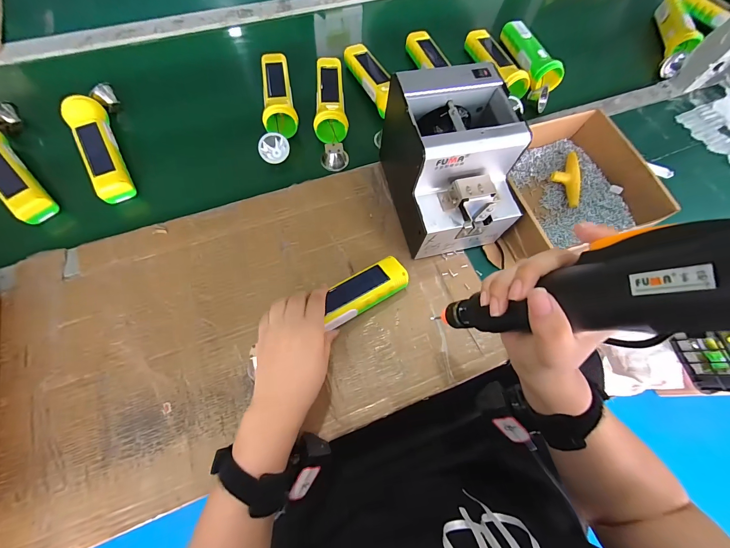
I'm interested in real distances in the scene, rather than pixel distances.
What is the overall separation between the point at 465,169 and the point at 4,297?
1.888ft

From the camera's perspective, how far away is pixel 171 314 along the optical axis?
1.265 feet

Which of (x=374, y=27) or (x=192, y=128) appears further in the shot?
(x=374, y=27)

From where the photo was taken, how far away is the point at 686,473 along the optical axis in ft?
4.273

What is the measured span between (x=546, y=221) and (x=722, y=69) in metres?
0.446

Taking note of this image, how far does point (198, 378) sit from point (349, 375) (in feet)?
0.573

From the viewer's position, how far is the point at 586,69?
1.496m

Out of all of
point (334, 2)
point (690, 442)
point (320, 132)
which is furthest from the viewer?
point (690, 442)

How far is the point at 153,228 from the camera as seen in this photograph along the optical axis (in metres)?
0.420

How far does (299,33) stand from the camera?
74.3 centimetres

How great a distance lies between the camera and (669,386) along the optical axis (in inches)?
37.41

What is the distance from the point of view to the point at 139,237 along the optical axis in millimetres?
417

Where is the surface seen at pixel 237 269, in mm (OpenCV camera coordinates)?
(-170, -5, 414)

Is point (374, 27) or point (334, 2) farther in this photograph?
point (374, 27)

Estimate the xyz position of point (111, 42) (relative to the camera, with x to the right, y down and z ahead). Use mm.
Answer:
(-449, -409, 552)

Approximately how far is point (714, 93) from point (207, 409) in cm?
97.9

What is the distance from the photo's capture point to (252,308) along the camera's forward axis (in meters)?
0.395

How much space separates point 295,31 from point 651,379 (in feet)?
4.498

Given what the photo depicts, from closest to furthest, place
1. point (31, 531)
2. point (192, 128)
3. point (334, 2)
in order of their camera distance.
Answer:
point (31, 531) → point (334, 2) → point (192, 128)

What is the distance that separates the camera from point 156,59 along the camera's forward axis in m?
0.676

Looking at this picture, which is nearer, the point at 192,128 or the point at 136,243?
the point at 136,243

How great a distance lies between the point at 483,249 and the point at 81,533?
1.800 feet

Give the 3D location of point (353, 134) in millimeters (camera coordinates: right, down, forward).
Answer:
(-22, -254, 567)
